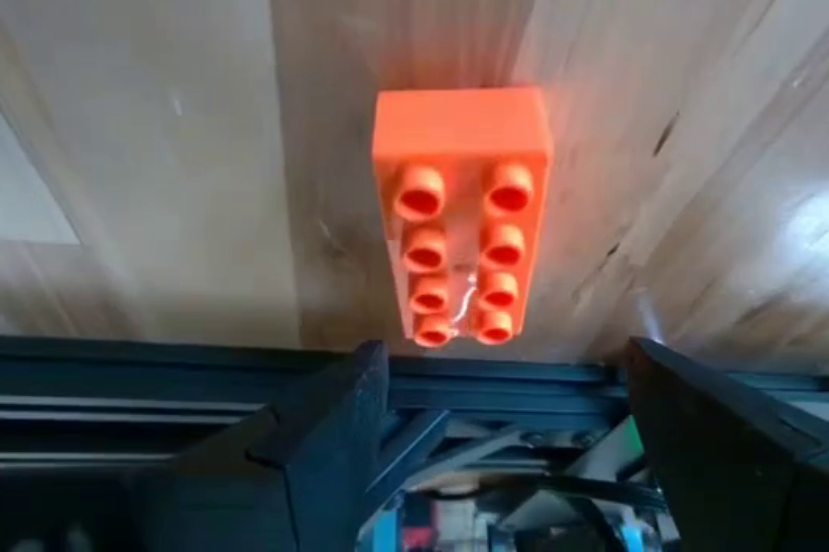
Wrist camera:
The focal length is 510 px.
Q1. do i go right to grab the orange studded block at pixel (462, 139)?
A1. no

